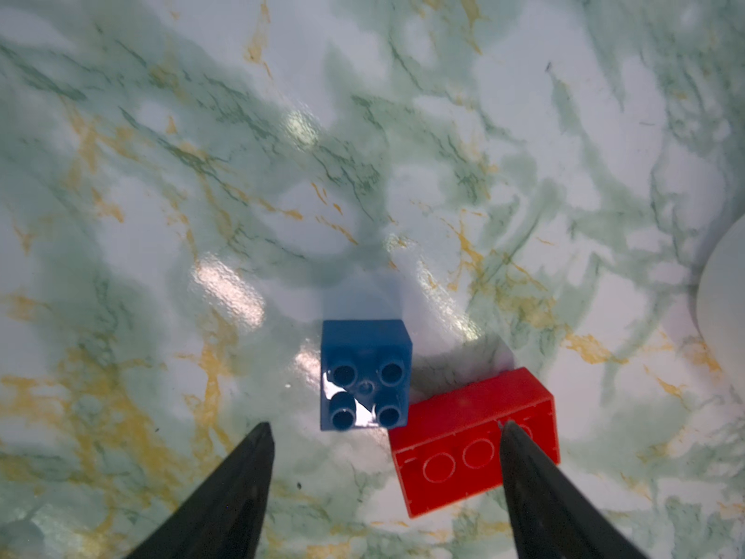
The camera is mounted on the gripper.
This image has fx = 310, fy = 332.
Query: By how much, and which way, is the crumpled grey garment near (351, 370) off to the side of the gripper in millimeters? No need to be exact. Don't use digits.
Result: no crumpled grey garment in this image
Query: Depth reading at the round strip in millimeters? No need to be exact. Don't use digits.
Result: not in frame
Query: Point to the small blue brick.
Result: (366, 373)
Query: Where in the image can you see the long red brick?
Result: (450, 420)
